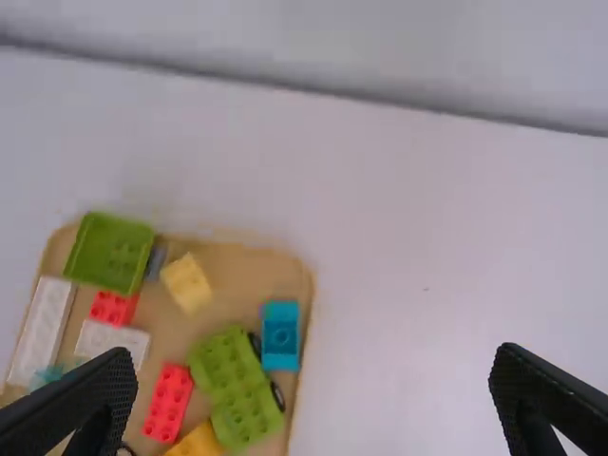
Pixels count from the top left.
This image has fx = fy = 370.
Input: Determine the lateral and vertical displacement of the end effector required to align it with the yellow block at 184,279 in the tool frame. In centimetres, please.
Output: 11.8 centimetres to the left, 11.7 centimetres down
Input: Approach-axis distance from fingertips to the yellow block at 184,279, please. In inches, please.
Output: 8.5 inches
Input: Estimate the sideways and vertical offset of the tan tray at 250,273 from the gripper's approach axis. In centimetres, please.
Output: 6.1 centimetres to the left, 12.3 centimetres down
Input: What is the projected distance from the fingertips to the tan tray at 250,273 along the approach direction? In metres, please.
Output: 0.237 metres
